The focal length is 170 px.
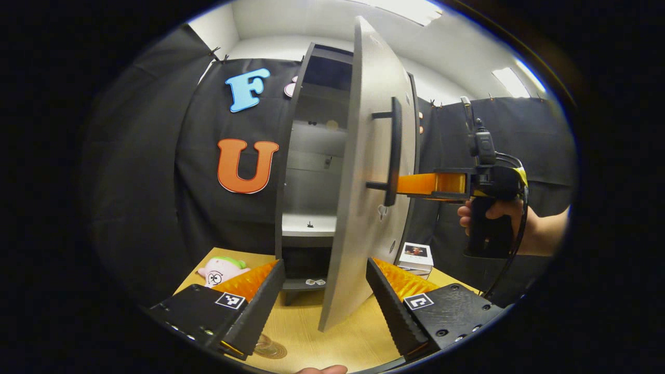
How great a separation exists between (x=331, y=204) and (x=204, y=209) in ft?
2.186

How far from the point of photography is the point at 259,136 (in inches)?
29.42

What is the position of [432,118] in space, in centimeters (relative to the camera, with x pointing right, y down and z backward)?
(80.9, -64.2, -103.1)

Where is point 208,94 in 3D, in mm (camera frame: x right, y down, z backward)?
(-698, -619, -597)

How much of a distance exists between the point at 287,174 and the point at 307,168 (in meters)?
0.085

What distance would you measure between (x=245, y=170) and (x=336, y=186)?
1.491ft

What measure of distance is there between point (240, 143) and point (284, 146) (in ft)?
1.788

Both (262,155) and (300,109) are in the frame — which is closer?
(300,109)

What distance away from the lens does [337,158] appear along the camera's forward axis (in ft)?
2.218

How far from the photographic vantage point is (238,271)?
18.08 inches

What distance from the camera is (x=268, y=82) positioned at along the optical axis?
0.724 metres

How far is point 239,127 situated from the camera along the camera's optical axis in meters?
0.708

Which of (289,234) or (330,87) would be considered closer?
(289,234)

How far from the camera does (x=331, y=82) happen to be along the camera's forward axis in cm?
55.7

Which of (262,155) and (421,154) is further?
(421,154)

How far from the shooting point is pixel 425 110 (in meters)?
1.012

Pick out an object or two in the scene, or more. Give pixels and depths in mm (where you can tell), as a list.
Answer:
- soft plush toy (223, 271): 413 mm
- pale wood-grain counter (332, 338)
- dark vertical bar handle (394, 150)

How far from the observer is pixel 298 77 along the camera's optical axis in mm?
312
